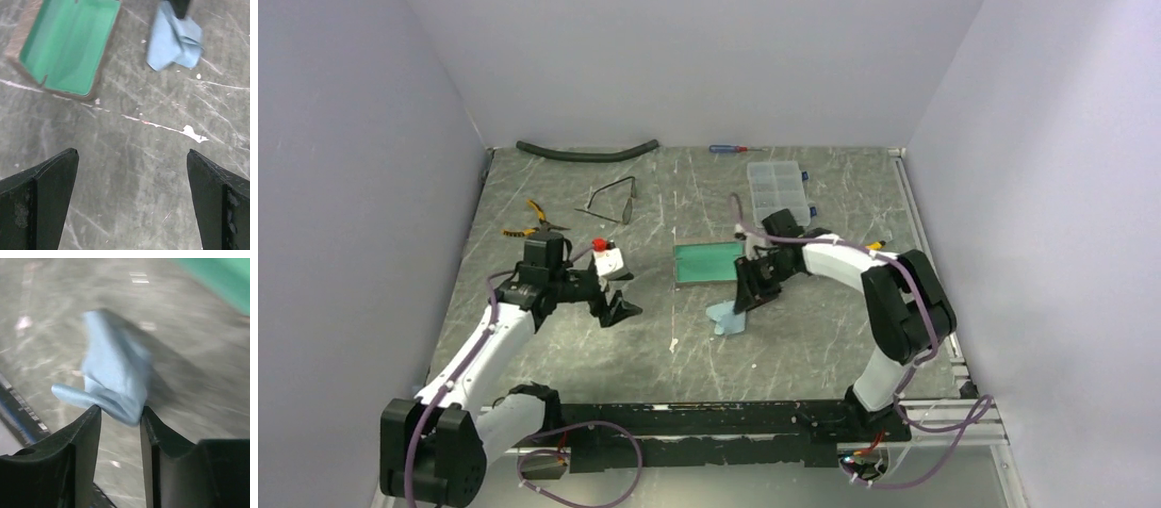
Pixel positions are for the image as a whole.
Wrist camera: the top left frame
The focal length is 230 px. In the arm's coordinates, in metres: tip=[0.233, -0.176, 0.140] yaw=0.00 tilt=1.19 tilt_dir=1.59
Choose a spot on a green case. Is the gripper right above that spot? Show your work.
Green case: pixel (66, 47)
Going straight down, the gripper lands at: (139, 172)
Error right in the image ~ -0.107 m
Error up in the image ~ 0.176 m
Image right, in the arm's axes = (cos(yaw), sin(yaw)) = (cos(0.00), sin(0.00)) = (1.000, 0.000)
Image up, in the arm's axes = (-sin(yaw), cos(yaw)) = (0.000, 1.000)
Move = error right * image right + error up * image up = -0.107 * (1.000, 0.000) + 0.176 * (0.000, 1.000) = (-0.107, 0.176) m
Target = tip + move = (0.233, -0.176) + (-0.107, 0.176) = (0.126, 0.000) m
Distance to move = sqrt((-0.107)**2 + 0.176**2) = 0.206 m
Lined up (within 0.02 m)? 0.206 >= 0.02, so no
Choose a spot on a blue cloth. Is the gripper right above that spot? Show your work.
Blue cloth: pixel (175, 38)
Going straight down, the gripper lands at: (139, 172)
Error right in the image ~ 0.047 m
Error up in the image ~ 0.171 m
Image right, in the arm's axes = (cos(yaw), sin(yaw)) = (cos(0.00), sin(0.00)) = (1.000, 0.000)
Image up, in the arm's axes = (-sin(yaw), cos(yaw)) = (0.000, 1.000)
Move = error right * image right + error up * image up = 0.047 * (1.000, 0.000) + 0.171 * (0.000, 1.000) = (0.047, 0.171) m
Target = tip + move = (0.233, -0.176) + (0.047, 0.171) = (0.280, -0.005) m
Distance to move = sqrt(0.047**2 + 0.171**2) = 0.177 m
Lined up (within 0.02 m)? 0.177 >= 0.02, so no
